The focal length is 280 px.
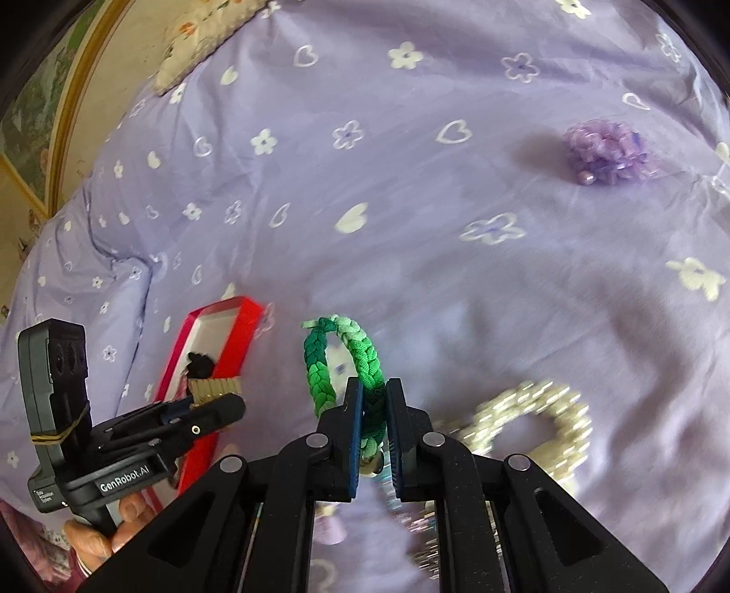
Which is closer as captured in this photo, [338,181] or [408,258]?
[408,258]

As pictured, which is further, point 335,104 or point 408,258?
point 335,104

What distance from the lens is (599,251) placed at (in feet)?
0.383

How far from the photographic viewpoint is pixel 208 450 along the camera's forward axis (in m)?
0.219

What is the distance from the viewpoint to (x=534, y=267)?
13.8cm

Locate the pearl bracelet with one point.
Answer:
(534, 420)

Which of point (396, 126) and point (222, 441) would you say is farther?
point (396, 126)

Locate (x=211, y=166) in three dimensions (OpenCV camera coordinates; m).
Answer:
(-0.282, -0.257, 0.392)

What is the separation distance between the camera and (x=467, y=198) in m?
0.201

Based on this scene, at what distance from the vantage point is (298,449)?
7.2 cm

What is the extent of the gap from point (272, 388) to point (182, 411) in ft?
0.266

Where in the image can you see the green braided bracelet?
(340,361)

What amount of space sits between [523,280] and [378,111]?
0.294 metres

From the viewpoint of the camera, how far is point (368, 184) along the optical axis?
27.8 centimetres

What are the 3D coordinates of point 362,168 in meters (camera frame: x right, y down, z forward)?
(-0.008, -0.166, 0.296)

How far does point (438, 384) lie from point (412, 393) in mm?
16

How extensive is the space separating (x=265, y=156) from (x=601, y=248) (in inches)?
17.29

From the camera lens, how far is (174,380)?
36.4cm

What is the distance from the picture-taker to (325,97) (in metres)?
0.302
